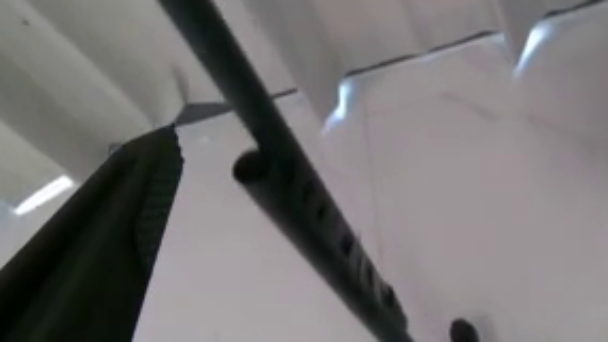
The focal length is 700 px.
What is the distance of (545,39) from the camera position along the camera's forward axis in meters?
1.324

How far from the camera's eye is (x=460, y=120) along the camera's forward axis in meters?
1.299

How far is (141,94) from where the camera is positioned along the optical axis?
1507mm

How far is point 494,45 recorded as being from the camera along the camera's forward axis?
1.363m

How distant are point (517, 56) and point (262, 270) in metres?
0.639

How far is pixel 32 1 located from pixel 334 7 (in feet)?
1.757

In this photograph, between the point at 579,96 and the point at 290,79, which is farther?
the point at 290,79

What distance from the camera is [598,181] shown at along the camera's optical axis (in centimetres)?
112.0

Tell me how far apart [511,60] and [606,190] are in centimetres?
34.1

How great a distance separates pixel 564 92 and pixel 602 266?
362 mm

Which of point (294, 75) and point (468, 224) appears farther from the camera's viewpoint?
point (294, 75)

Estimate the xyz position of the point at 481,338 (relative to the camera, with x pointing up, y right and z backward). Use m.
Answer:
(-0.263, 0.279, -1.056)

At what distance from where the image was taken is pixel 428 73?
1391 mm

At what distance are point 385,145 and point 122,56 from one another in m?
0.551

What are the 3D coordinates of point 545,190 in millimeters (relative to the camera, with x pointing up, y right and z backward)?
(-33, 417, -1152)

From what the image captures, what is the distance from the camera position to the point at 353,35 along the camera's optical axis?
1.384 metres

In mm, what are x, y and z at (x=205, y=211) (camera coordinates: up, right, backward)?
(-80, -190, -1413)

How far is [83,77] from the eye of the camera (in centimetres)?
144.1

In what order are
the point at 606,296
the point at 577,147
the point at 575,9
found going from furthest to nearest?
the point at 575,9
the point at 577,147
the point at 606,296

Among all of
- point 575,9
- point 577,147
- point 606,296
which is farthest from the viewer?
point 575,9

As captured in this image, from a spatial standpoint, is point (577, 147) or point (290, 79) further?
point (290, 79)

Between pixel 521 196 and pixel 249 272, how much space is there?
0.511m

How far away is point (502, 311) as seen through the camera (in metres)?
1.067
